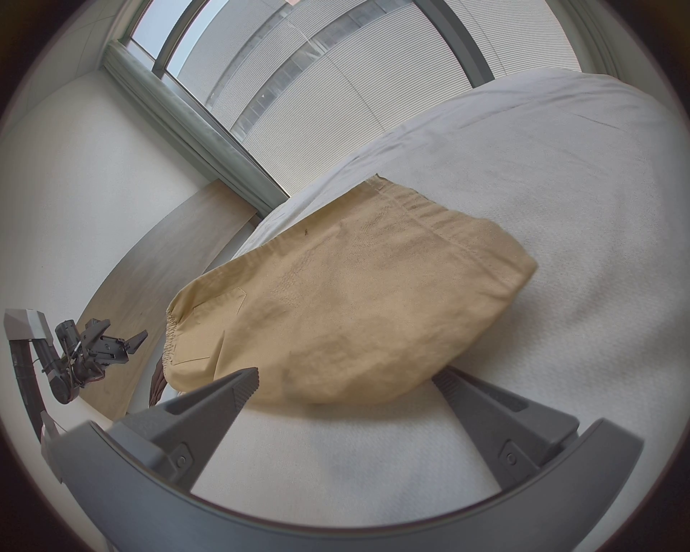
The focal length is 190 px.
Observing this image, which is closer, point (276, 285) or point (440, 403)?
point (440, 403)

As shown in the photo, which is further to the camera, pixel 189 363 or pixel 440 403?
pixel 189 363

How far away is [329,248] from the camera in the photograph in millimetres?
182

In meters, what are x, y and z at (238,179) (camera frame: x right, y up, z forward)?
(-0.715, 0.653, 1.069)

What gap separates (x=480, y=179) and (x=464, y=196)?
0.027 m

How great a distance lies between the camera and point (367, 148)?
0.613m

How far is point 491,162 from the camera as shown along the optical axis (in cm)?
13.4

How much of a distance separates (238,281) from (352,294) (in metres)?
0.250

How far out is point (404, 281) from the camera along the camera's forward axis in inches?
3.85

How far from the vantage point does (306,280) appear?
0.170 metres

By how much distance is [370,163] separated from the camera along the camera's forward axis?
0.414 m

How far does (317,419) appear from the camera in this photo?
0.094 metres

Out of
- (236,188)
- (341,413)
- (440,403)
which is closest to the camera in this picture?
(440,403)

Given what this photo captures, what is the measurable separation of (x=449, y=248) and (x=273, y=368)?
0.134m

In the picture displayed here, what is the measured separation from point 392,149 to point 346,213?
0.925 ft

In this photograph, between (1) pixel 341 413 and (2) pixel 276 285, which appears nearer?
(1) pixel 341 413

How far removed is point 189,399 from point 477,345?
0.116m

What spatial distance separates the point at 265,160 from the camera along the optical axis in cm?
110.6

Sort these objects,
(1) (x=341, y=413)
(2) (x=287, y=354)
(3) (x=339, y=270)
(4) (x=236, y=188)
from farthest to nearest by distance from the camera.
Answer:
1. (4) (x=236, y=188)
2. (3) (x=339, y=270)
3. (2) (x=287, y=354)
4. (1) (x=341, y=413)

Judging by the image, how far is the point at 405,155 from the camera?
0.962 ft

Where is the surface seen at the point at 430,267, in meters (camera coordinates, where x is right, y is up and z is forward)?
(0.046, 0.005, 0.093)

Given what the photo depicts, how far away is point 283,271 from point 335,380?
15.1 centimetres

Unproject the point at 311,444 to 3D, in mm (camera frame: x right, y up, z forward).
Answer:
(-19, -97, 85)
